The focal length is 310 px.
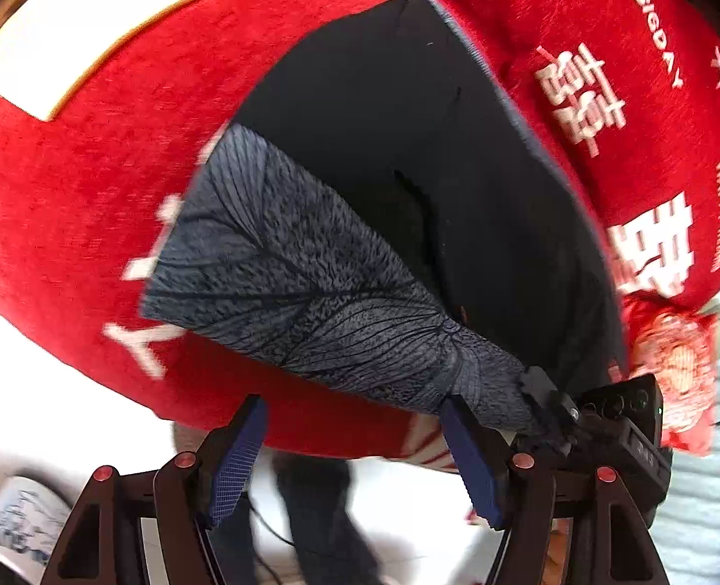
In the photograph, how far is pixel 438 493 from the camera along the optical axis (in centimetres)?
83.3

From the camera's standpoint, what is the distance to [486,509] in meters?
0.060

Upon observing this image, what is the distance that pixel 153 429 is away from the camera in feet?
1.467

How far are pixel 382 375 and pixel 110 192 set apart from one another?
0.132m

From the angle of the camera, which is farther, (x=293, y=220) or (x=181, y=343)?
(x=181, y=343)

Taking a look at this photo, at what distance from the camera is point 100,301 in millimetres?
92

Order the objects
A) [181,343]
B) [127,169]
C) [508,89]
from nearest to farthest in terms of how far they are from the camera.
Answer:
[127,169] < [181,343] < [508,89]

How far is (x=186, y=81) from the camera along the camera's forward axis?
9.1cm

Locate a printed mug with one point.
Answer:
[14,531]

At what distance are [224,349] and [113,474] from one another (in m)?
0.077

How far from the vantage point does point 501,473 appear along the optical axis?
2.51 inches

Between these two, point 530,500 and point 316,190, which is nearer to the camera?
point 530,500

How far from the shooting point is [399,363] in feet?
0.393

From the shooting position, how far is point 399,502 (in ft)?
2.421

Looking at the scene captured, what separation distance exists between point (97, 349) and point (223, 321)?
7.9 centimetres

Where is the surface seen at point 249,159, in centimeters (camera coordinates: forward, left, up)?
(8.7, 3.5, 4.3)

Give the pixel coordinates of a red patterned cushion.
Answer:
[673,367]

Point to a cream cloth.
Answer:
[54, 48]

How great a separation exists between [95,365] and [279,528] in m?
0.715

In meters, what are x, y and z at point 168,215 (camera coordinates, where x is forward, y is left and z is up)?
(0.100, 0.074, 0.032)

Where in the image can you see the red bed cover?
[54, 212]
